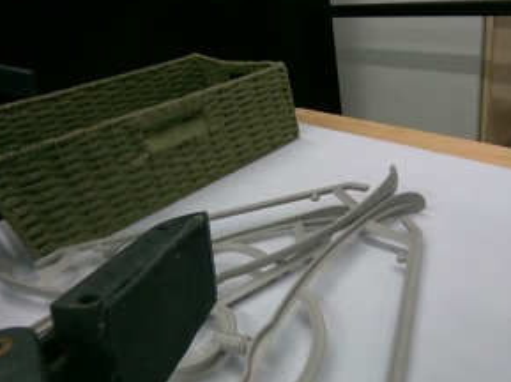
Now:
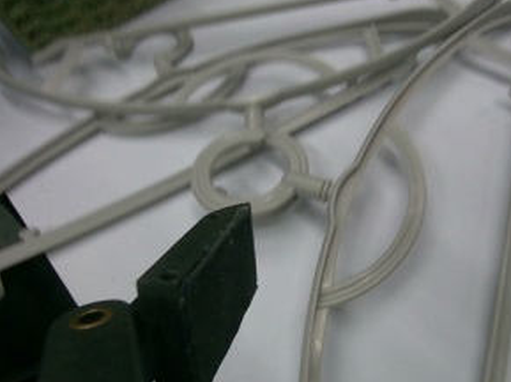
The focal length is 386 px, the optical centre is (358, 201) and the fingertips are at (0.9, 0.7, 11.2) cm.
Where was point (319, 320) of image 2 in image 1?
out of view
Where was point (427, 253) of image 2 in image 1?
out of view
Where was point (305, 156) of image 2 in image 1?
[234, 320]
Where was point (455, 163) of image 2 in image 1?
[355, 316]
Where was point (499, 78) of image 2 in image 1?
[393, 250]
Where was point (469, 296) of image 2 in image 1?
out of view
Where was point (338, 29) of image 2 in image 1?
[274, 225]
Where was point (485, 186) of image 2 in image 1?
[377, 331]
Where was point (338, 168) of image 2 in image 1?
[259, 326]
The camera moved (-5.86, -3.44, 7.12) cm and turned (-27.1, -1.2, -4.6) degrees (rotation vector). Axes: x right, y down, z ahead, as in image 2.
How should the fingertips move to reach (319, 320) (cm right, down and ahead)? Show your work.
In image 1: out of view, so can't triangulate
Estimated depth ≈ 19.9 cm
Right of the camera = (x − centre x) × depth ÷ focal length = (319 − 358) × 19.9 ÷ 386 = -2.0 cm
Down from the camera = (y − centre y) × depth ÷ focal length = (320 − 201) × 19.9 ÷ 386 = 6.1 cm
Offset = (right, down, depth) − fingertips = (-2.0, 6.1, 19.9) − (0.9, 0.7, 11.2) = (-2.9, 5.4, 8.7) cm
Is that point where the fingertips would close? no
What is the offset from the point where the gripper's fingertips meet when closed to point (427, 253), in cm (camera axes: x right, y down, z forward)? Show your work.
In image 1: out of view, so can't triangulate
Estimated depth ≈ 21.5 cm
Right of the camera = (x − centre x) × depth ÷ focal length = (427 − 358) × 21.5 ÷ 386 = 3.8 cm
Down from the camera = (y − centre y) × depth ÷ focal length = (253 − 201) × 21.5 ÷ 386 = 2.9 cm
Offset = (right, down, depth) − fingertips = (3.8, 2.9, 21.5) − (0.9, 0.7, 11.2) = (2.9, 2.2, 10.3) cm
Is that point where the fingertips would close? no
